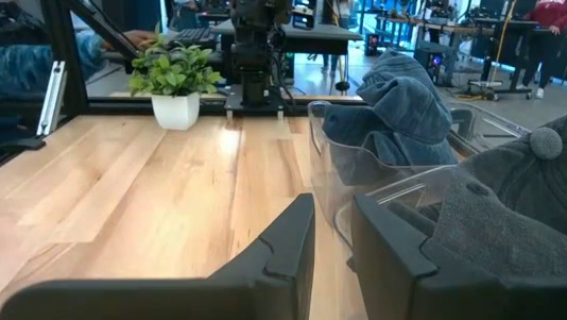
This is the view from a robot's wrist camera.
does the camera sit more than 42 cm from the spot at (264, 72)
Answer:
Yes.
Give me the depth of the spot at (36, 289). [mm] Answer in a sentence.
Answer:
The spot at (36, 289) appears at a camera distance of 36 mm.
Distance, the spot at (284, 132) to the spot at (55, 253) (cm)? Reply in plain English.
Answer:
Straight-line distance, the spot at (284, 132) to the spot at (55, 253): 40.9 cm.
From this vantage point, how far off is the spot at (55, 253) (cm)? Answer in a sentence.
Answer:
The camera sees the spot at (55, 253) at a depth of 34.8 cm.
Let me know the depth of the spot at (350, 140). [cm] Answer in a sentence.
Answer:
In this image, the depth of the spot at (350, 140) is roughly 40.3 cm.
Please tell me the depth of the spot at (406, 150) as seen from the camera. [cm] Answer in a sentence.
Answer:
The depth of the spot at (406, 150) is 35.4 cm.
